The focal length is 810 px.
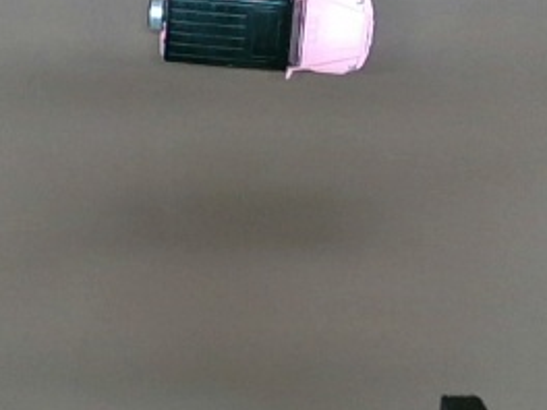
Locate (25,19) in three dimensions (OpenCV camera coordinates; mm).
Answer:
(-154, -115, 485)

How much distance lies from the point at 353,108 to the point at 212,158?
0.316 ft

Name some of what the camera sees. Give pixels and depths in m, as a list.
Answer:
- jeep (266, 32): 0.442 m

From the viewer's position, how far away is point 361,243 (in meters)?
0.54

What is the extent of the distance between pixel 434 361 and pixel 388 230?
0.340ft

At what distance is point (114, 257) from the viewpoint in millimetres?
543

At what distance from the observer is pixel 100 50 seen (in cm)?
49.4

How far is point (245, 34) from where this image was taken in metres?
0.44

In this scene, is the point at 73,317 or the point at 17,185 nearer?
the point at 17,185

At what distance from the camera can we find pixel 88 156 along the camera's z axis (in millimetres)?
517

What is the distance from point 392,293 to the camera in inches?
21.95

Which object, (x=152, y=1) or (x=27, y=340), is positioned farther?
(x=27, y=340)

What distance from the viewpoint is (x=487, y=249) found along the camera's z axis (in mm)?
548

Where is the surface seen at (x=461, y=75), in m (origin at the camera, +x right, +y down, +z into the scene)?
(0.119, -0.083, 0.506)

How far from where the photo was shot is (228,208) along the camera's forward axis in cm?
53.3

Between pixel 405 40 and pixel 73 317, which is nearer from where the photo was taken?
pixel 405 40

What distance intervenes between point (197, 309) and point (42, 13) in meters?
0.22

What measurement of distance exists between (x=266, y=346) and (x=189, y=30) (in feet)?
0.78
